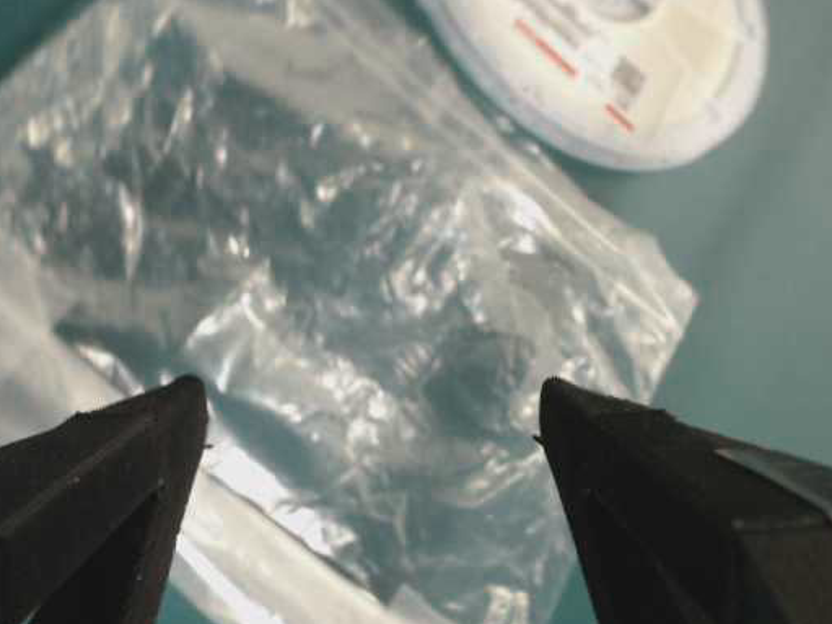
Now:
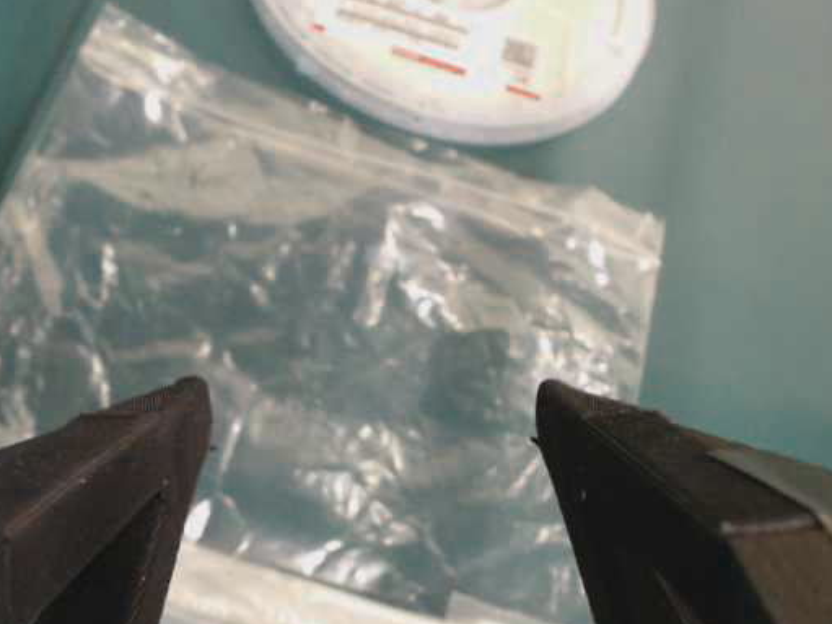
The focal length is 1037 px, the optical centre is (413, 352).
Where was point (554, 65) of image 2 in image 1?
[656, 103]
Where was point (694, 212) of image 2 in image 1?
[726, 297]
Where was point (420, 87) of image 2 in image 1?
[531, 69]
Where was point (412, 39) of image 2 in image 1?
[538, 19]
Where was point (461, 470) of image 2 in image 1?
[447, 465]
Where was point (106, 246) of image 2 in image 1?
[185, 99]
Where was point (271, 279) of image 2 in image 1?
[323, 202]
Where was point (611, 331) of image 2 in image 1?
[622, 380]
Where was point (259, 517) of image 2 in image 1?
[247, 442]
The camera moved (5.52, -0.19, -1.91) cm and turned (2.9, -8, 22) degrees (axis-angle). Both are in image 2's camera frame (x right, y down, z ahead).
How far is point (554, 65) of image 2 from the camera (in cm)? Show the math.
Match in image 1: (656, 103)
Lens distortion: small
Corrected for the turn = (656, 103) rotated by (-2.9, 8, -22) degrees = (701, 47)
Parallax in x = 701 - 554 = 147 px
Pixels from centre = 701 - 413 = 288 px
Depth = (focal length * move right - pixels from centre * move ahead) / parallax = (1037 * 5.52 - 288 * (-1.91)) / 147 = (5724.24 - (-550.08)) / 147 = 6274.32 / 147 = 42.7 cm
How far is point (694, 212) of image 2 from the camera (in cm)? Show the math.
Match in image 1: (726, 297)
Lens distortion: small
Corrected for the turn = (726, 297) rotated by (-2.9, 8, -22) degrees = (850, 200)
Parallax in x = 850 - 694 = 156 px
Pixels from centre = 850 - 413 = 437 px
Depth = (focal length * move right - pixels from centre * move ahead) / parallax = (1037 * 5.52 - 437 * (-1.91)) / 156 = (5724.24 - (-834.67)) / 156 = 6558.91 / 156 = 42.0 cm
